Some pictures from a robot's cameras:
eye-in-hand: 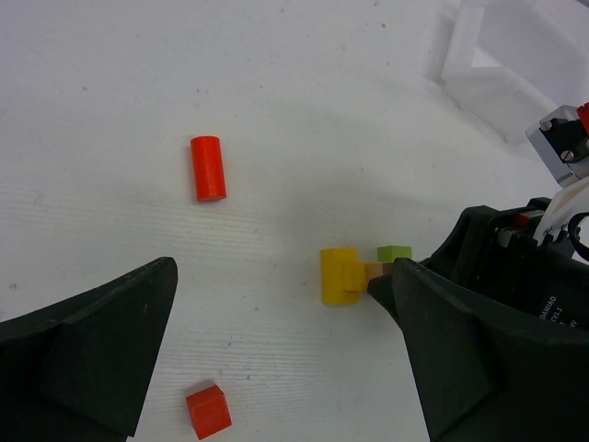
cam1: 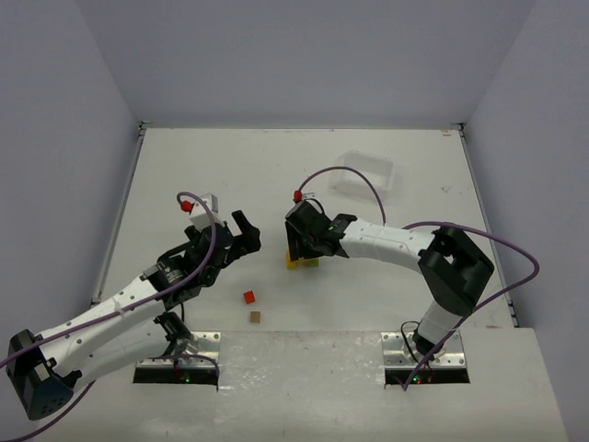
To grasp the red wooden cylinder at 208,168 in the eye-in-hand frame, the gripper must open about 0.024 m.
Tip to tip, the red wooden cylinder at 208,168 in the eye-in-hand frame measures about 0.052 m.
